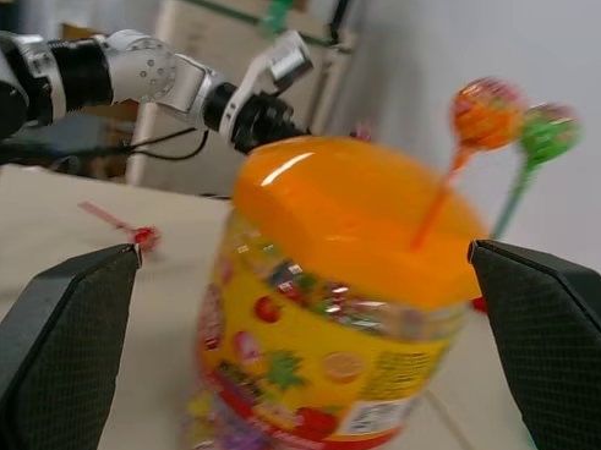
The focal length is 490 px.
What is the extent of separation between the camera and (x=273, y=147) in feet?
0.90

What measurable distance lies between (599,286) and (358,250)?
142 millimetres

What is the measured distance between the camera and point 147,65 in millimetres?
437

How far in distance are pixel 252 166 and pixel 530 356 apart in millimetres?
194

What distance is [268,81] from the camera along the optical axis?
1.530ft

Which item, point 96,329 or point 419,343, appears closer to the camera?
point 96,329

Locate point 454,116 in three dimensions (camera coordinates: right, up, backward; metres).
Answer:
(0.063, 0.044, -0.200)

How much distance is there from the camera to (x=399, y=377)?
22.8 cm

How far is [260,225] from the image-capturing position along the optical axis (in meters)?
0.24

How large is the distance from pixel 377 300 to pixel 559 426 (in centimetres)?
14.0

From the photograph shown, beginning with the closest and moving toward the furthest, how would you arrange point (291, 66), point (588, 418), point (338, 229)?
point (588, 418), point (338, 229), point (291, 66)

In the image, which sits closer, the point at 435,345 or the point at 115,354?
the point at 115,354

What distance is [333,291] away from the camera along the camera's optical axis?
21.7 centimetres

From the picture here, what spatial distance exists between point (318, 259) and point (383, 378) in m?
0.07

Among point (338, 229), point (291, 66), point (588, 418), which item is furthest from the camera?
point (291, 66)

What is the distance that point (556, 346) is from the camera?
2.89 inches

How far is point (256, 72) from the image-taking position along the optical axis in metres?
0.47

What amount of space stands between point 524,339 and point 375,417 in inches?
6.81

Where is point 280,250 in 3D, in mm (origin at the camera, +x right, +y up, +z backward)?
(-10, -12, -231)

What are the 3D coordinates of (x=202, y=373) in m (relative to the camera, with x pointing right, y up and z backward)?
(-0.059, -0.089, -0.285)

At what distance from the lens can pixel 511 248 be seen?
0.305ft

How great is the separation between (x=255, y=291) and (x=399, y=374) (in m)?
0.08

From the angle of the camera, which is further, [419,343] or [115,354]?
[419,343]
